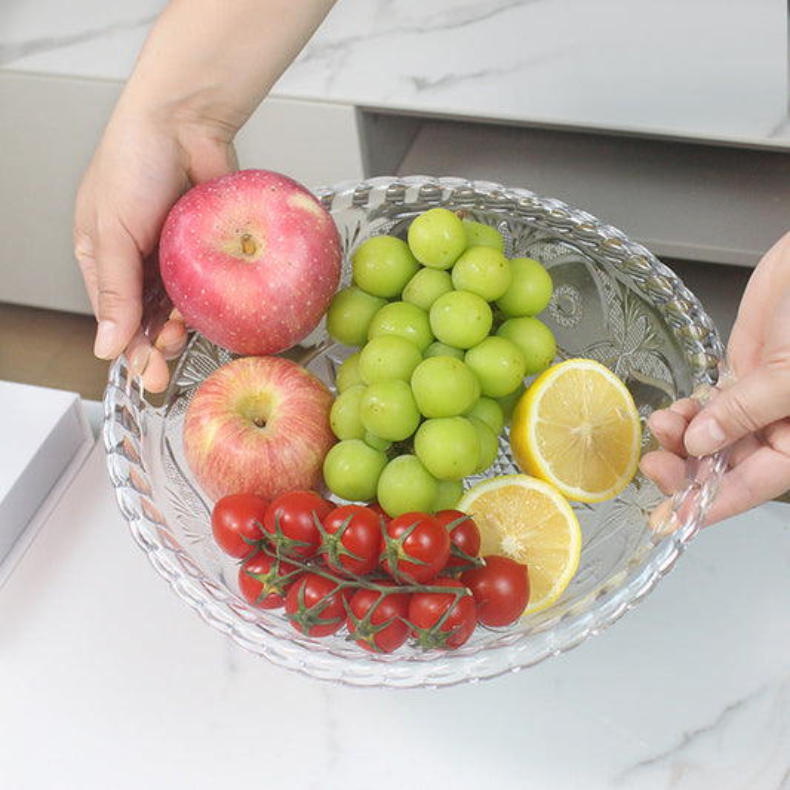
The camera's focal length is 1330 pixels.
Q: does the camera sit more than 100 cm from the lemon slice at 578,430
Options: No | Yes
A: No
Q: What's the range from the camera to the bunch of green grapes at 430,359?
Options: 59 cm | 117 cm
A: 59 cm
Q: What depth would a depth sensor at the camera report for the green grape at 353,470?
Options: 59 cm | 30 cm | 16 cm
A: 59 cm
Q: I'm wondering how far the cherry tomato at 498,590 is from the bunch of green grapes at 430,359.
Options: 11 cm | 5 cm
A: 11 cm
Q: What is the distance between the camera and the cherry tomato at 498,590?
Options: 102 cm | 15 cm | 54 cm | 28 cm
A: 54 cm
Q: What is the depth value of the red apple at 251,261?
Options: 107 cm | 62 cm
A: 62 cm
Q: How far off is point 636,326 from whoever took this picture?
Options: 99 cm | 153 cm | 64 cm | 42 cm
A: 64 cm
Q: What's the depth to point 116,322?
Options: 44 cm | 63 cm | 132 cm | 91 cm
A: 63 cm
